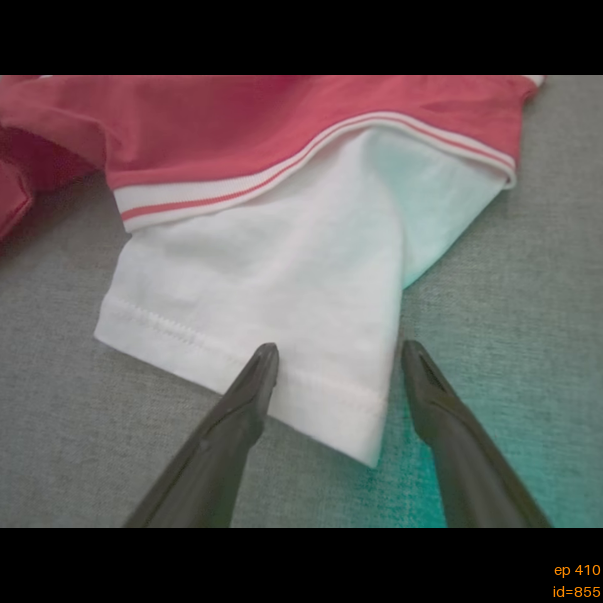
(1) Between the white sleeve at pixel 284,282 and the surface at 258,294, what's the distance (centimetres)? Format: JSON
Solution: {"estimate_cm": 1.1}
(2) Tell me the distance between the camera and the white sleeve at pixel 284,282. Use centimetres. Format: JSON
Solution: {"estimate_cm": 11.2}
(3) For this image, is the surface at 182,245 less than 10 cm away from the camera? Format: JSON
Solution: {"estimate": false}
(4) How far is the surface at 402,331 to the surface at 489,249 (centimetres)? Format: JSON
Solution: {"estimate_cm": 4.6}
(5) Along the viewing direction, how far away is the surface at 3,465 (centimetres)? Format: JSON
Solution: {"estimate_cm": 12.6}
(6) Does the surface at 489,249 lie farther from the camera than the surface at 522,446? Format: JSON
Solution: {"estimate": true}
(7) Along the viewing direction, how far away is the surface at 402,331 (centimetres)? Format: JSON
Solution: {"estimate_cm": 10.5}
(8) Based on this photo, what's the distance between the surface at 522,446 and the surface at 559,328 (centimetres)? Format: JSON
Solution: {"estimate_cm": 4.1}
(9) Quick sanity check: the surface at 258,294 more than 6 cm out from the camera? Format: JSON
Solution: {"estimate": true}
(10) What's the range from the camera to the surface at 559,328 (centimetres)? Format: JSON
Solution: {"estimate_cm": 9.4}
